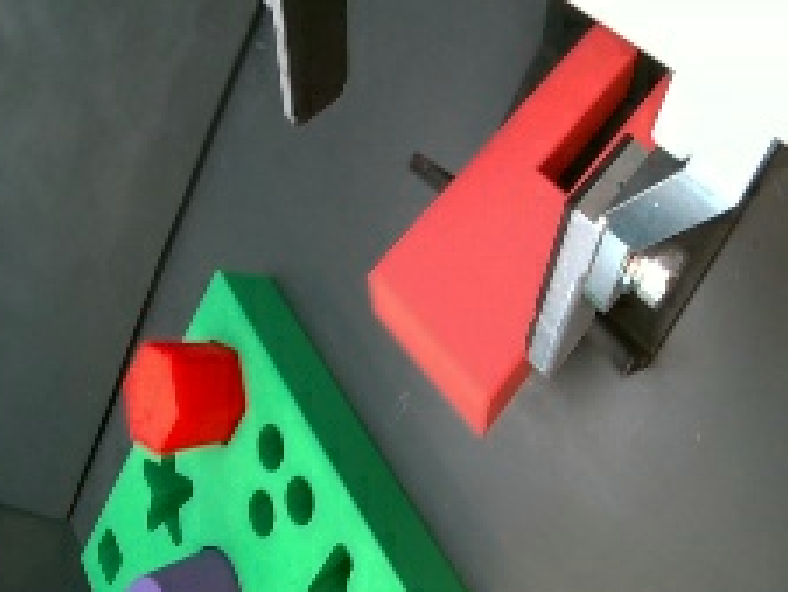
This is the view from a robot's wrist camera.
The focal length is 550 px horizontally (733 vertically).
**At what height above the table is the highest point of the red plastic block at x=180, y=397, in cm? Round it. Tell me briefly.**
It reaches 10 centimetres.

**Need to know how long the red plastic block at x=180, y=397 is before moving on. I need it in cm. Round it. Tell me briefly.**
Roughly 7 centimetres at its longest.

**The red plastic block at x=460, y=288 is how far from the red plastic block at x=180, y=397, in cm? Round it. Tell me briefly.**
That's roughly 18 centimetres.

